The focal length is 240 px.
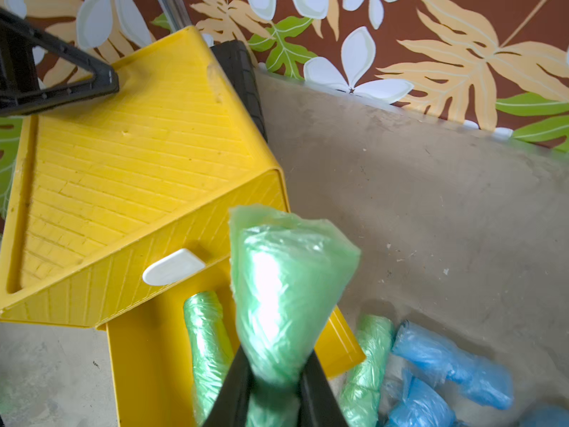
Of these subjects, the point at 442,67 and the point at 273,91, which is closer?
the point at 442,67

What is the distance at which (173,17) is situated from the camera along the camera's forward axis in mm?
587

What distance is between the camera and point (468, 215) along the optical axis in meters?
0.35

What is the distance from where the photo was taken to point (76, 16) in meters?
0.45

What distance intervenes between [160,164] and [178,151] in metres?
0.01

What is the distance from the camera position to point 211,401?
0.19 metres

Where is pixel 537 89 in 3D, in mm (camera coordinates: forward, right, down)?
(350, 352, -161)

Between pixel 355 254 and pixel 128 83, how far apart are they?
0.25m

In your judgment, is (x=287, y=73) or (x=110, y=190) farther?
(x=287, y=73)

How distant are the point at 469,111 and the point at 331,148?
23.5 centimetres

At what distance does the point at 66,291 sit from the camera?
14.1 centimetres

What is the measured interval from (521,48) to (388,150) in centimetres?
19.0

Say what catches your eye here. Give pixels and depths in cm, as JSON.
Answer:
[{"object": "pulled-out drawer", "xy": [147, 369], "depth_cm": 21.9}]

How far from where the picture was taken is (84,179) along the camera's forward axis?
0.17 metres

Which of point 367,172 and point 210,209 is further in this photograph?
point 367,172

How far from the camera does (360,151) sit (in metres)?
0.42

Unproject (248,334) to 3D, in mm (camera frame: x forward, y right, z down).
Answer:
(74, -11, 35)

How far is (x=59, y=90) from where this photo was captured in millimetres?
164
